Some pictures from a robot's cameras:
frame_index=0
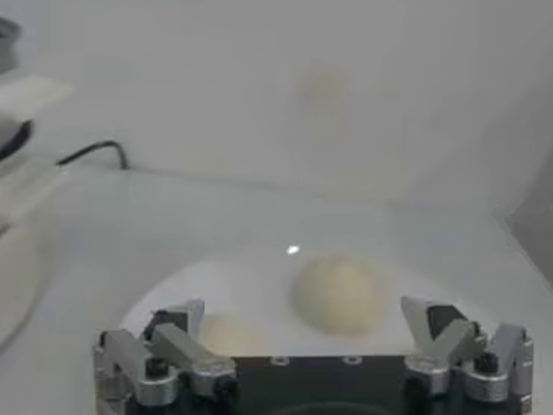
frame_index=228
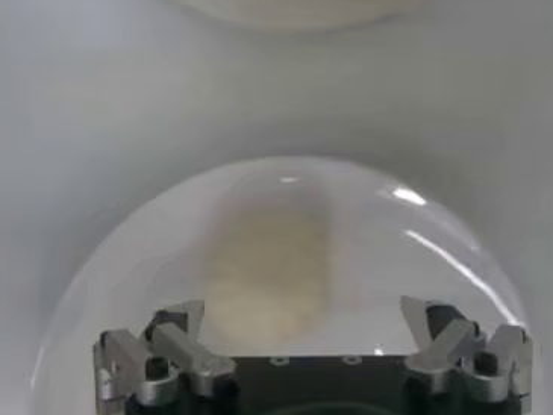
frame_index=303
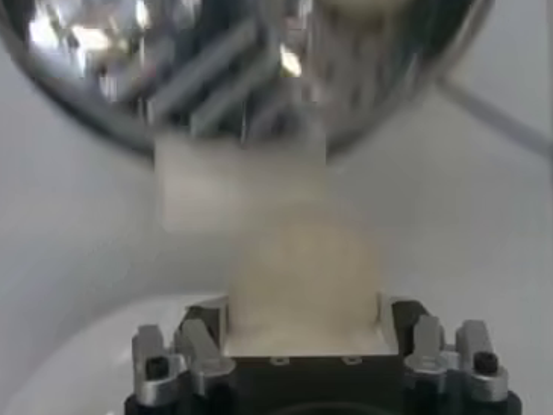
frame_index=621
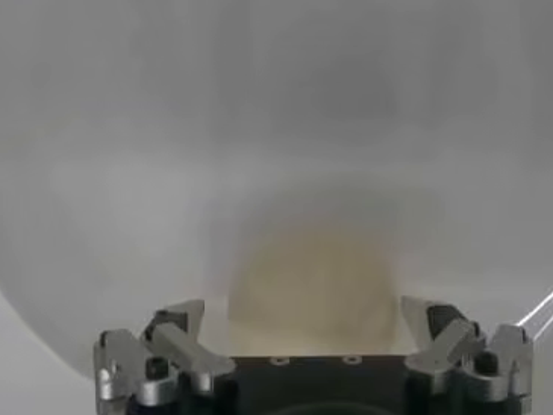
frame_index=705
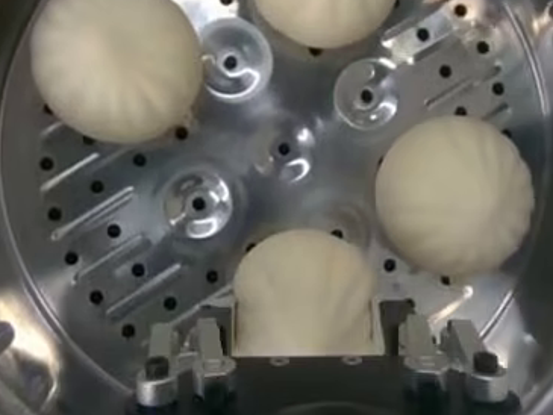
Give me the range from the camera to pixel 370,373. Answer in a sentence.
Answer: It's about 154 mm away.
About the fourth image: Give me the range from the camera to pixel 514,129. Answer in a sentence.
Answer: Pixel 514,129 sits about 232 mm away.
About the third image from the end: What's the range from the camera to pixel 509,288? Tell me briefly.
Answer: Roughly 463 mm.
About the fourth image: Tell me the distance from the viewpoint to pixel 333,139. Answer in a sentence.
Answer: It's roughly 230 mm from the lens.
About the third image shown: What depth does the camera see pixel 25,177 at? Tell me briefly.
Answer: Somewhere near 416 mm.
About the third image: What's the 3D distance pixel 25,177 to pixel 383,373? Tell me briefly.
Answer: About 363 mm, straight-line.
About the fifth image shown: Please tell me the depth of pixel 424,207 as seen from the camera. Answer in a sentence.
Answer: I'd say 219 mm.
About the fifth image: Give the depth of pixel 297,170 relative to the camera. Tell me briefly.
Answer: Estimated at 254 mm.
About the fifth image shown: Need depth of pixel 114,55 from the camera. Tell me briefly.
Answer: 209 mm.
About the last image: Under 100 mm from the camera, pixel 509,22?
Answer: No
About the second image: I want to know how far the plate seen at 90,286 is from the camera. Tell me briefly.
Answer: Close to 297 mm.
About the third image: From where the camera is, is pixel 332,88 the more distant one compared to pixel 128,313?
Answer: No
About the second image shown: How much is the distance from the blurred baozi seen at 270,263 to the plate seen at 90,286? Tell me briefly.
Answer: Just about 107 mm.
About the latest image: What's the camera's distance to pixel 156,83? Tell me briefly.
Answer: 216 mm or so.
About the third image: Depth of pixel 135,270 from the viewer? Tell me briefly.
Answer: 420 mm from the camera.
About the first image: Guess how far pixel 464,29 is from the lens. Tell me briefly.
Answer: About 551 mm from the camera.
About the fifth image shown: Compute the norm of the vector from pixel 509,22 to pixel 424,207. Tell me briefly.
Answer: Just about 108 mm.
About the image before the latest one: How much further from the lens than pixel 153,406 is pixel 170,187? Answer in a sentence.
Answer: Pixel 170,187 sits 85 mm further back.
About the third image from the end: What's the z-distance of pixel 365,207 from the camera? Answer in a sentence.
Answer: It's roughly 453 mm from the lens.
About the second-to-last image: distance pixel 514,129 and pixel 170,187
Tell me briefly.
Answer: Looks like 162 mm.
